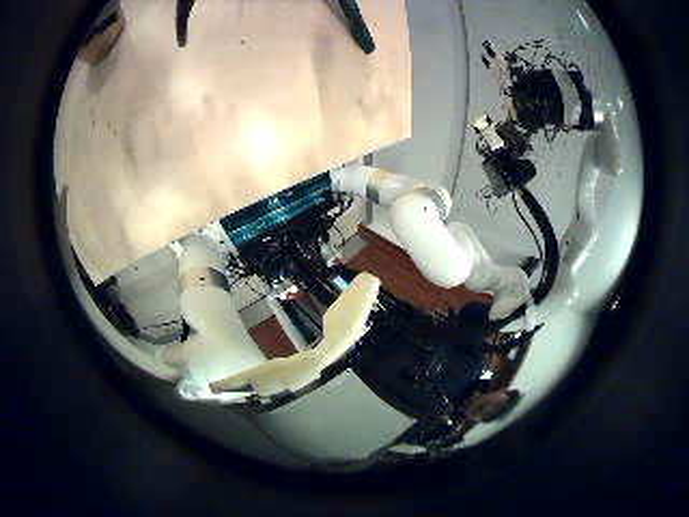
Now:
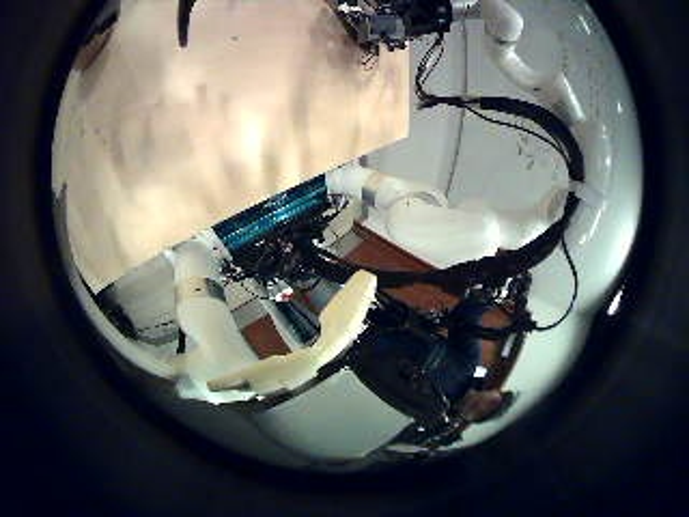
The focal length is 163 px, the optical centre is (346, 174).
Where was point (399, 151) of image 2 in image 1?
[403, 149]
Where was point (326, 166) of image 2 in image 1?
[330, 165]
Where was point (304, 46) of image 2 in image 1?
[308, 49]
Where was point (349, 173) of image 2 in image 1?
[353, 171]
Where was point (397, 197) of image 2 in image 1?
[401, 194]
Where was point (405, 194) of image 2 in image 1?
[410, 191]
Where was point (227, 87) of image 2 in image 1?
[235, 88]
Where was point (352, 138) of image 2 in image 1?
[355, 138]
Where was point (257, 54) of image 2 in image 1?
[263, 58]
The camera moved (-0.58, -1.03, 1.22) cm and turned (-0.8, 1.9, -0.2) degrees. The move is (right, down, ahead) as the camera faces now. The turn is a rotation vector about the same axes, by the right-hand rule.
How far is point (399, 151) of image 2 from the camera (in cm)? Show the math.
Same point in image 1: (403, 149)
Lens distortion: small
Without the rotation = (403, 149) rotated by (0.8, -1.9, 0.2) degrees = (397, 147)
Parallax in y = 147 − 151 = -4 px, too small to triangulate
Depth ≈ 127.4 cm
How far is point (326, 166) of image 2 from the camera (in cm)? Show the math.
Same point in image 1: (330, 165)
Lens distortion: small
Without the rotation = (330, 165) rotated by (0.8, -1.9, 0.2) degrees = (325, 163)
Parallax in y = 163 − 166 = -3 px, too small to triangulate
Depth ≈ 40.9 cm
